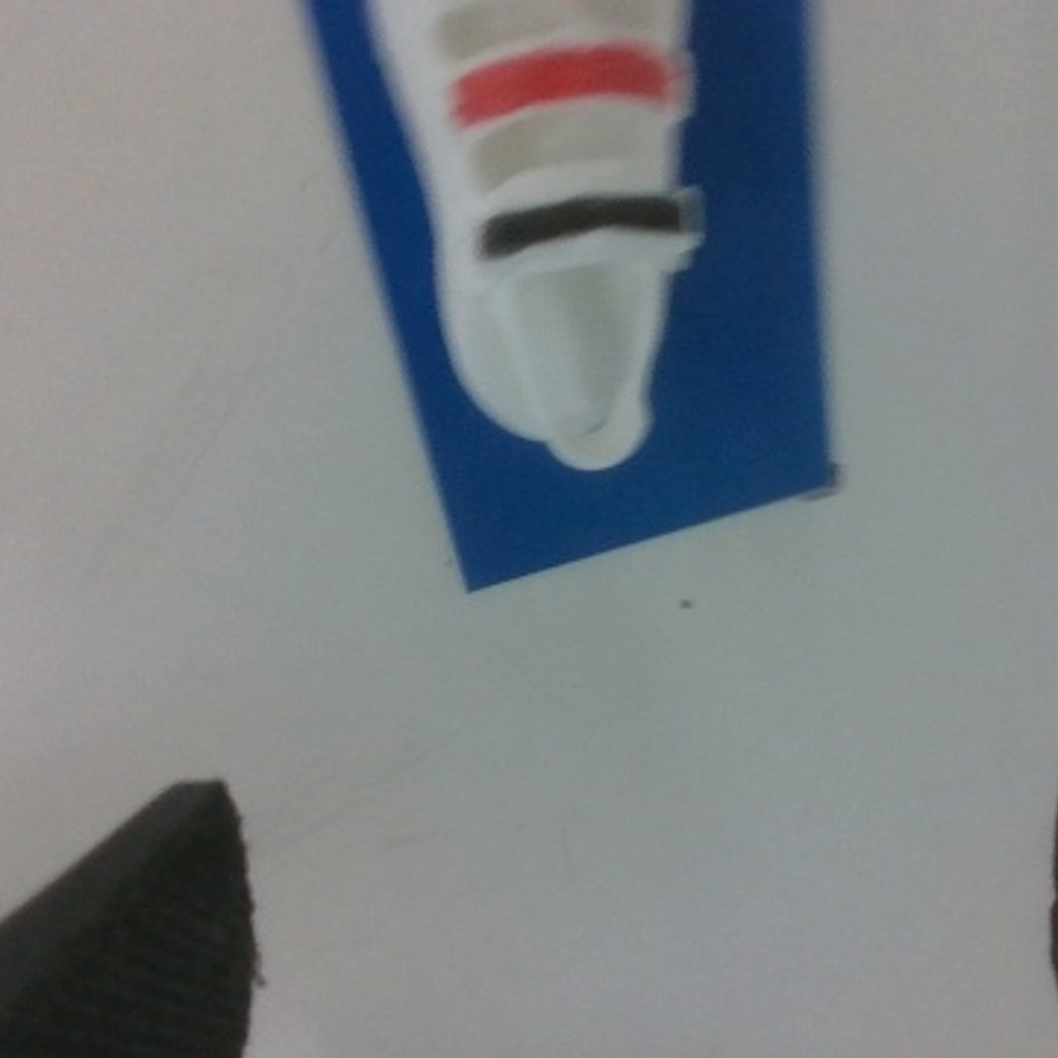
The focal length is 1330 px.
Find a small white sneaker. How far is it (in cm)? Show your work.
Location: (539, 83)
Edges: (435, 238), (696, 222)
Span in the image = √((696 - 435)² + (238 - 222)²) = 261 px
True span ≈ 4.9 cm
Depth = focal length · true span / span in the image = 1330 · 4.9 / 261 = 25.0 cm
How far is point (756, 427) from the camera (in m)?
0.335
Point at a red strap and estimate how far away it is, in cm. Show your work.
Location: (621, 72)
Edges: (457, 94), (673, 68)
Span in the image = √((673 - 457)² + (94 - 68)²) = 218 px
True span ≈ 4.1 cm
Depth = focal length · true span / span in the image = 1330 · 4.1 / 218 = 25.0 cm
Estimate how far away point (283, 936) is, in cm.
38.5
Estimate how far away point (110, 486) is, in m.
0.292
